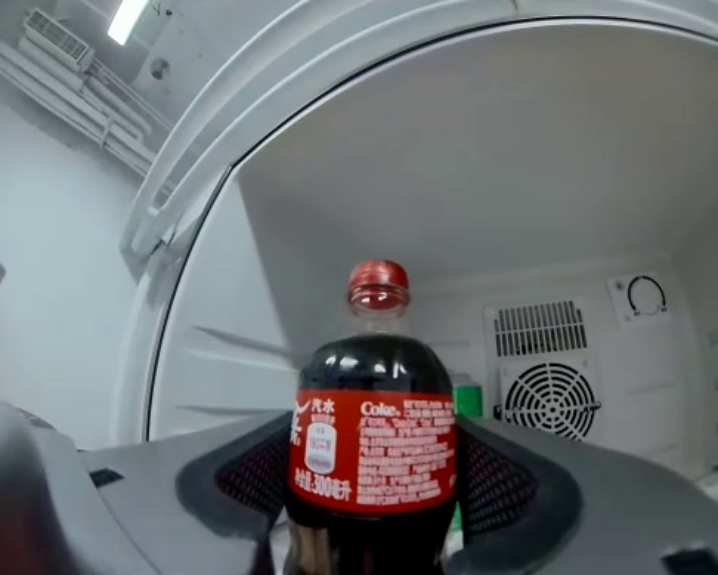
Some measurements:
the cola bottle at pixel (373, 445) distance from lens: 0.056 metres
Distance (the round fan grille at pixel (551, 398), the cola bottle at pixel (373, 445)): 0.182 metres
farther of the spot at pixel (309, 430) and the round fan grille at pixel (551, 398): the round fan grille at pixel (551, 398)
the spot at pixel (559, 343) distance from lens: 0.154 metres
